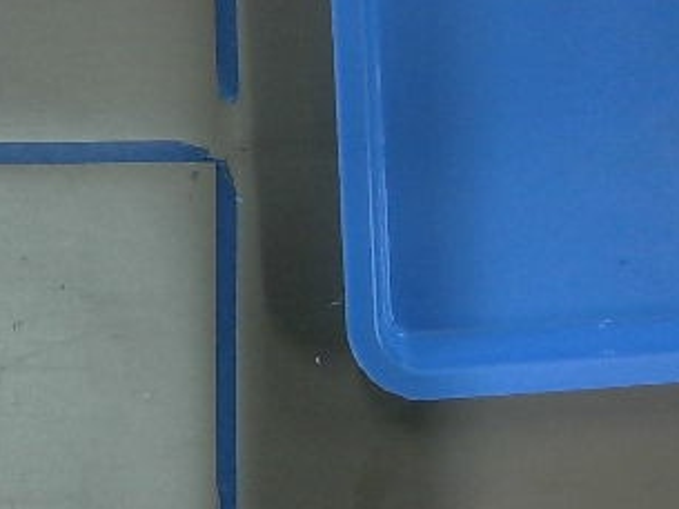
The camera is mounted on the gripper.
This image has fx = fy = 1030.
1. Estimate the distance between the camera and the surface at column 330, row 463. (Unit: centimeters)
About 51.6 centimeters from the camera.
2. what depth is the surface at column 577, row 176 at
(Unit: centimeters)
50.5 centimeters or so.
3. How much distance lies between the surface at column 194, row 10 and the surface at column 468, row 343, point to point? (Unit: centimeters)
Approximately 20.6 centimeters.
